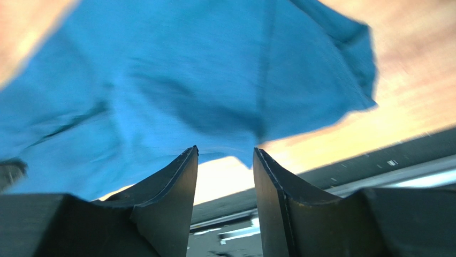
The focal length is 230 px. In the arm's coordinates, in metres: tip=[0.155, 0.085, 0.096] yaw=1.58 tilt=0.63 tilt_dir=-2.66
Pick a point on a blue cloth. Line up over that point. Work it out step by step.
Blue cloth: at (160, 76)
Going straight down, the gripper lands at: (251, 119)
Offset right in the image ≈ -0.096 m
Offset up in the image ≈ 0.039 m
Image right, in the arm's axes = (cos(yaw), sin(yaw)) = (cos(1.58), sin(1.58)) = (-0.009, 1.000)
Image up, in the arm's axes = (-sin(yaw), cos(yaw)) = (-1.000, -0.009)
Move = offset right × image right + offset up × image up = -0.096 × (-0.009, 1.000) + 0.039 × (-1.000, -0.009) = (-0.038, -0.096) m
New position = tip + move = (0.155, 0.085) + (-0.038, -0.096) = (0.117, -0.011) m
Distance to move = √((-0.038)² + (-0.096)²) = 0.103 m
Lined up to begin with (within 0.02 m)? 0.103 ≥ 0.02, so no
